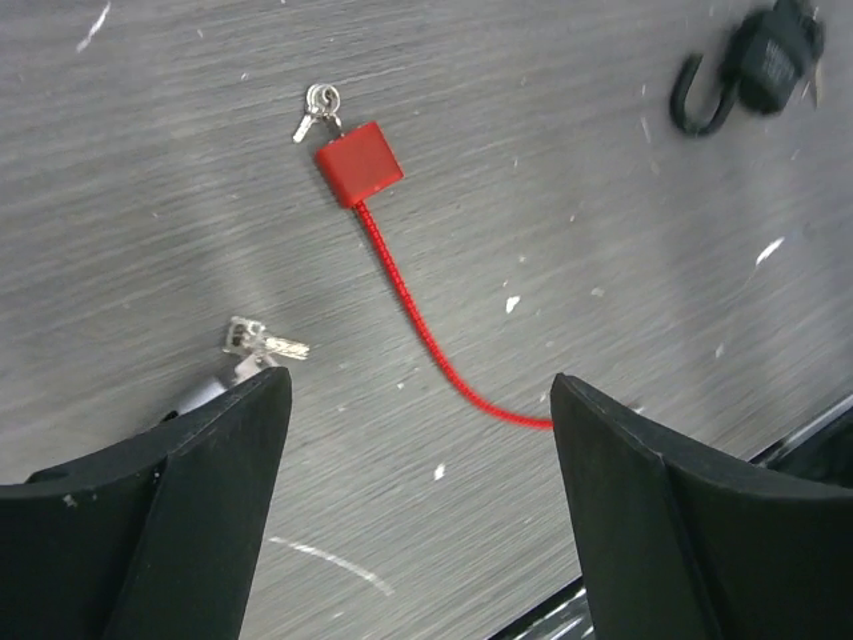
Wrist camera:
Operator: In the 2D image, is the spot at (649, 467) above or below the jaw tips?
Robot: below
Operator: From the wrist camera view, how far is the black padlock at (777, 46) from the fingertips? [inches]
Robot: 14.8 in
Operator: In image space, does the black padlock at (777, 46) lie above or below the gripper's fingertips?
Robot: above
